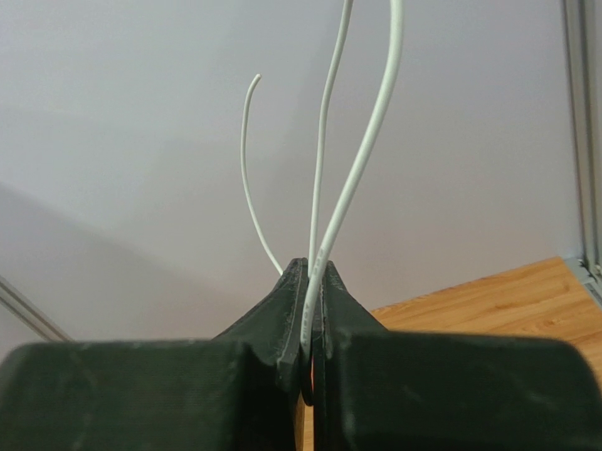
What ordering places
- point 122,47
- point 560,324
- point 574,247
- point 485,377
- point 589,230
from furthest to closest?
point 574,247
point 589,230
point 560,324
point 122,47
point 485,377

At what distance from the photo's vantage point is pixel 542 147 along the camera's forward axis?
0.684 m

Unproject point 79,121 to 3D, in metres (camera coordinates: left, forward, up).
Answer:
(0.380, 0.695, 0.179)

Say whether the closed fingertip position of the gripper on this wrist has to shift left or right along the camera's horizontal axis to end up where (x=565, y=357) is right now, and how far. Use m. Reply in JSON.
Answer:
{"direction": "right", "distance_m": 0.020}

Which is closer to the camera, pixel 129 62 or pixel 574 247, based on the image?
pixel 129 62

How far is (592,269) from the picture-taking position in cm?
79.1

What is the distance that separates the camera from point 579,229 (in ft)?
2.554

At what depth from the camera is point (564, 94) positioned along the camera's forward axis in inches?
24.71

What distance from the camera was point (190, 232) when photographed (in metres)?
0.817

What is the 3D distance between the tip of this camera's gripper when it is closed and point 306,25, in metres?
0.545

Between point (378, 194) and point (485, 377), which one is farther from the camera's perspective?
point (378, 194)

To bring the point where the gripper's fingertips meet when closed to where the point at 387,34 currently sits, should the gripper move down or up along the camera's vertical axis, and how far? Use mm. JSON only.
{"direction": "up", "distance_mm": 301}

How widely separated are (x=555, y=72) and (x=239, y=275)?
684mm

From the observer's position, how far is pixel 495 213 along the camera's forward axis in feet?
2.517

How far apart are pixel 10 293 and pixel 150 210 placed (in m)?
0.427

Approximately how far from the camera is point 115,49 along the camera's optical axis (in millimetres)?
628

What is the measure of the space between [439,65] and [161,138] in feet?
1.557

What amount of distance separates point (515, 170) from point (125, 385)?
2.603 feet

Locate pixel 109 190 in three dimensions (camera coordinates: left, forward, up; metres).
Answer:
(0.362, 0.768, 0.067)

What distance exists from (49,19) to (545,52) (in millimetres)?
747

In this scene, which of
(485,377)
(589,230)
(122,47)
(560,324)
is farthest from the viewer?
(589,230)

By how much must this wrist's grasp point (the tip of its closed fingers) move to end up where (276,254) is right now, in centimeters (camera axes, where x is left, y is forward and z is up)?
(5.3, 69.2, -4.4)

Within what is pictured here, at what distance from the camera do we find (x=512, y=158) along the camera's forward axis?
2.295 ft

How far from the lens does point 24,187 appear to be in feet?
2.530

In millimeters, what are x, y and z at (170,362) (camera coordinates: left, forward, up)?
(11, 34, -11)

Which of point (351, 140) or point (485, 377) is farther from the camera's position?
point (351, 140)

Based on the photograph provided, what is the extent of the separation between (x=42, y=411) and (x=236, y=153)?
70.5 cm
